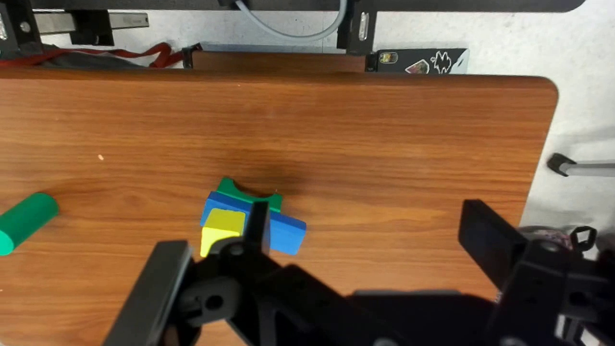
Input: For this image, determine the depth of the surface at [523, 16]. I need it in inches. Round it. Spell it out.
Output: thirty-six inches
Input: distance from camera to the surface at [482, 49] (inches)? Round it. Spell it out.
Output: thirty-seven inches
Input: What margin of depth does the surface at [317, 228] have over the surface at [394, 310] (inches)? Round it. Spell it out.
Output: ten inches
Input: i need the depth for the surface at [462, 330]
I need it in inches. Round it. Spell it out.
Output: three inches
